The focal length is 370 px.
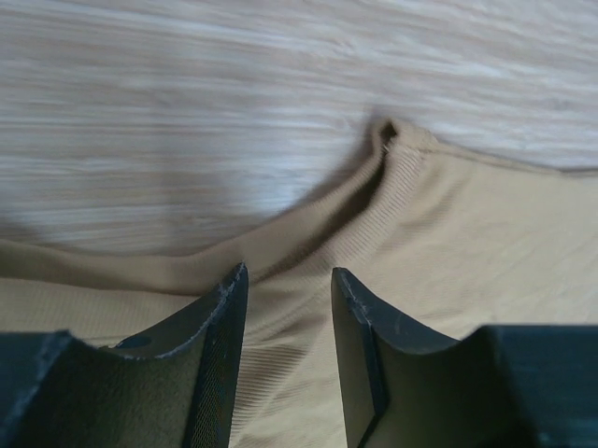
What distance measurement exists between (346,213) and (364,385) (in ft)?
0.32

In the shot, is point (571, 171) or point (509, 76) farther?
point (571, 171)

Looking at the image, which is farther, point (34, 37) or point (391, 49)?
point (391, 49)

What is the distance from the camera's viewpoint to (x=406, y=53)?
6.23 inches

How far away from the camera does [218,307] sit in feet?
0.32

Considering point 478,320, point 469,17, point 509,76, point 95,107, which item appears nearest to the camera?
point 95,107

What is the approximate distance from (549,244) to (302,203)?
0.20 meters

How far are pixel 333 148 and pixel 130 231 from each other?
0.09m

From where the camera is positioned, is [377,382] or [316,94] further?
[316,94]

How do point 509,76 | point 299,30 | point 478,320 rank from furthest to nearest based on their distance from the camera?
1. point 478,320
2. point 509,76
3. point 299,30

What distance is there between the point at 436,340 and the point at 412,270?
128 mm

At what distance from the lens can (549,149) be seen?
0.22 metres

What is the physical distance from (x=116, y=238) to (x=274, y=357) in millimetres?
89

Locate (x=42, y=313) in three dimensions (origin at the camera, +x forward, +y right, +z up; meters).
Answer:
(0.125, -0.089, -0.030)

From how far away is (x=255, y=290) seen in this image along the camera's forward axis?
15.8 centimetres

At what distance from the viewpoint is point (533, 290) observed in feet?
0.85

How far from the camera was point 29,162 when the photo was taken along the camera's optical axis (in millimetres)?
112

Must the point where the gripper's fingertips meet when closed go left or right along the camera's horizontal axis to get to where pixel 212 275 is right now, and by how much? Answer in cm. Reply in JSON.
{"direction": "left", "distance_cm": 3.2}

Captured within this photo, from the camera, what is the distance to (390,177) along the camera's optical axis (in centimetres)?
16.8

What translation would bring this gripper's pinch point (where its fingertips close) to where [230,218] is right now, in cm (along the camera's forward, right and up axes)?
(-0.3, -2.4, 2.1)

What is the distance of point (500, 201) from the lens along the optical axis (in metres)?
0.21

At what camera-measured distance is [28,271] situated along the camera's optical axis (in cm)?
11.9

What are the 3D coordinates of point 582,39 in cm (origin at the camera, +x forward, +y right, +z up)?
(20.4, 15.8, 10.5)

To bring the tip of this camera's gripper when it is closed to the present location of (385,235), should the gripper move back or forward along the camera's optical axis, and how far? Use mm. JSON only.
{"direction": "forward", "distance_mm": 28}

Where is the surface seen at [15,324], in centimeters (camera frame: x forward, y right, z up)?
(12.3, -9.6, -3.3)

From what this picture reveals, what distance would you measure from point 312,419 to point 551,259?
19.9 cm

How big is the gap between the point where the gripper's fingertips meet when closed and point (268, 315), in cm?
2.8
